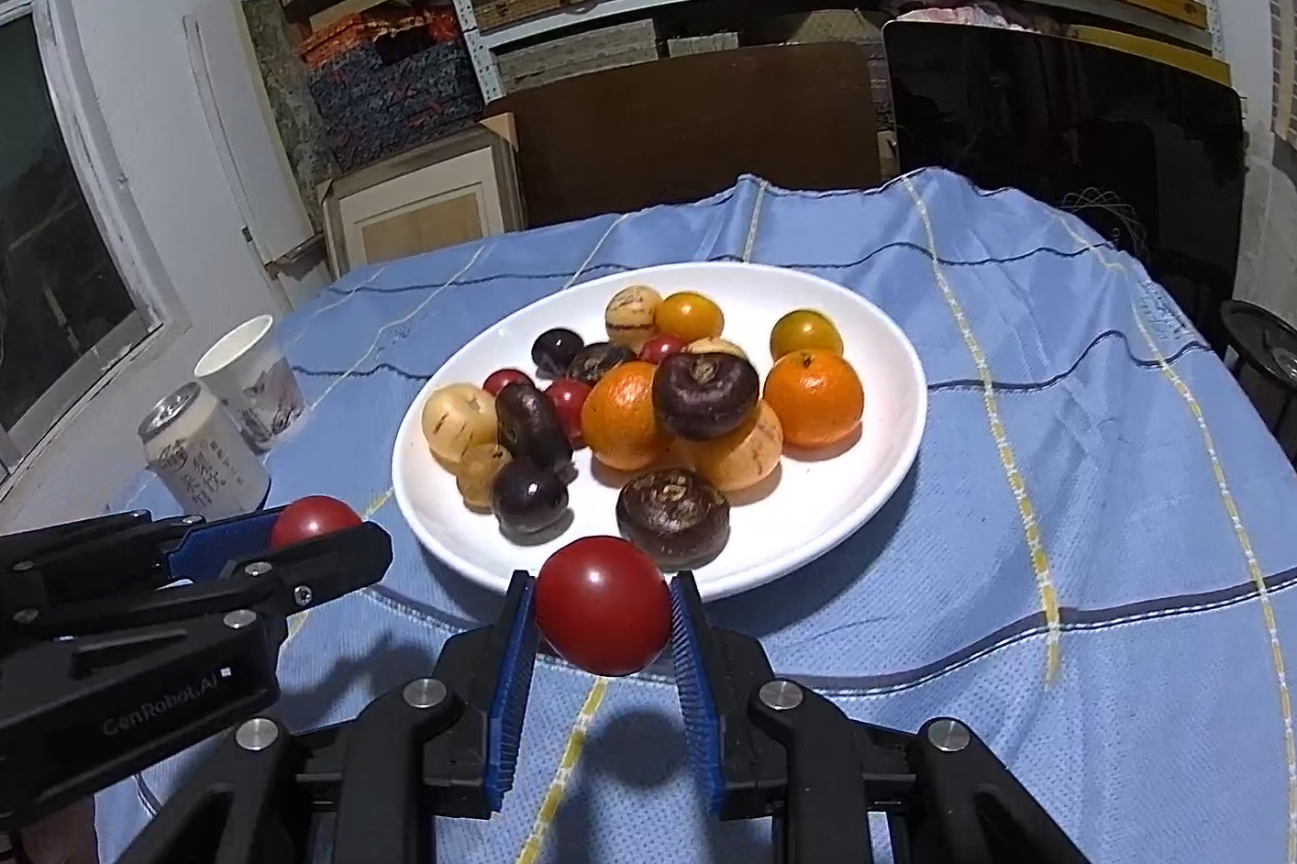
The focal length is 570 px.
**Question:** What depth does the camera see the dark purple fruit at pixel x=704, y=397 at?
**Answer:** 20.6cm

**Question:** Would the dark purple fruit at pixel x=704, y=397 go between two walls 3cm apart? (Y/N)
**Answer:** N

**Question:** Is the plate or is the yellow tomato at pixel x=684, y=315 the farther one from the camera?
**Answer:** the yellow tomato

